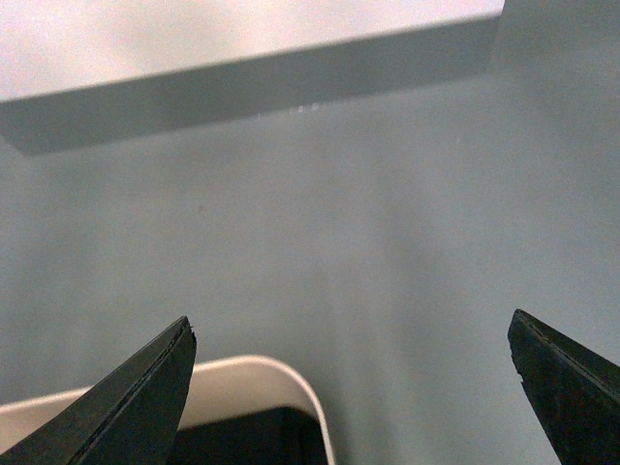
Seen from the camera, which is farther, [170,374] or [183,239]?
[183,239]

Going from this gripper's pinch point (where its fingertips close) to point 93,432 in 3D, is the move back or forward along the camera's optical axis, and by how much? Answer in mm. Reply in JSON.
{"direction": "back", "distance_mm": 38}

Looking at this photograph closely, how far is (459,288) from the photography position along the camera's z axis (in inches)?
20.30

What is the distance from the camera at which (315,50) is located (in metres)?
0.64

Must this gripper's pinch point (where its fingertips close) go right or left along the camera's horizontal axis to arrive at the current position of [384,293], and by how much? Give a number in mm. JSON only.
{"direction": "right", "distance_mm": 92}

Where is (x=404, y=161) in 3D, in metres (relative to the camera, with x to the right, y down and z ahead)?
(0.156, -0.126, 0.641)

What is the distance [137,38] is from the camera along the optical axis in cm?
59.1

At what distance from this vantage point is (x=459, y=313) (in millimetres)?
497

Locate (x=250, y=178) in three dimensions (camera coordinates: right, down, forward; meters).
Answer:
(-0.103, -0.100, 0.662)

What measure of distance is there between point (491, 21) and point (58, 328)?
83.4cm

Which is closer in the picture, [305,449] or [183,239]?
[305,449]

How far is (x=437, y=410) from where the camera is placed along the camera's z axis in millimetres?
441

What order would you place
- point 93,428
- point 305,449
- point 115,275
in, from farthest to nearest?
point 115,275 → point 305,449 → point 93,428

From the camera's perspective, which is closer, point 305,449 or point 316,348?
point 305,449

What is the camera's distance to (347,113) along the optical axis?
0.71m

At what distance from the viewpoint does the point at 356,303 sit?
521mm

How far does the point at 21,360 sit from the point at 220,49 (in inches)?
21.76

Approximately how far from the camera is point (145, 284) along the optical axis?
581 mm

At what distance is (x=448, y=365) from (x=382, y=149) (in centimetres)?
36.4

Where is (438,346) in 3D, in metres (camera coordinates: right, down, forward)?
(0.159, 0.136, 0.479)

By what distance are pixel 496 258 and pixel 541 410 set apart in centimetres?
49.1

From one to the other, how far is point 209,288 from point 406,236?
0.976 feet

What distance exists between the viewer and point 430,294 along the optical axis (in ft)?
1.69

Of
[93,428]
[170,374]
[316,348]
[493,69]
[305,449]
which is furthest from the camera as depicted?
[493,69]

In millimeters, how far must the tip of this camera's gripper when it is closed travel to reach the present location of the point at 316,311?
429

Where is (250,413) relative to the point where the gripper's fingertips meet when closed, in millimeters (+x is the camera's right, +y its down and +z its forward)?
(-67, 151, 279)
